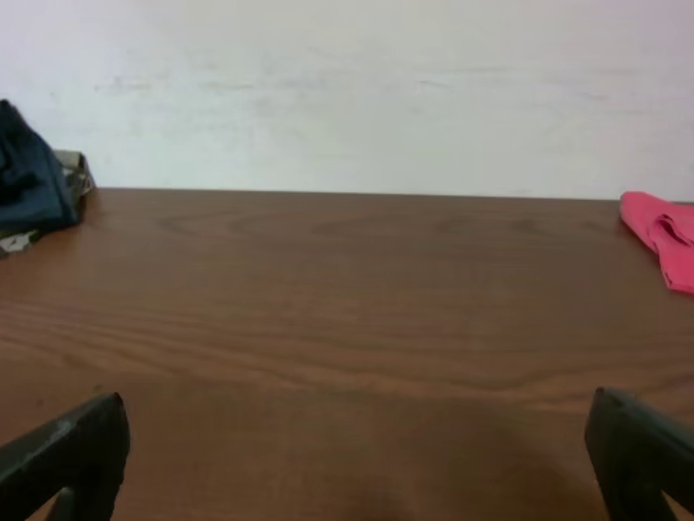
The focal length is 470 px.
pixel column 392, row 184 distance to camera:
0.582 metres
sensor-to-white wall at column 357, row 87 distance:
0.527 metres
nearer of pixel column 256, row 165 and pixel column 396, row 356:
pixel column 396, row 356
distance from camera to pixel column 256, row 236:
0.522 metres
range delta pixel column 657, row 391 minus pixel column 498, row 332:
-0.060 metres
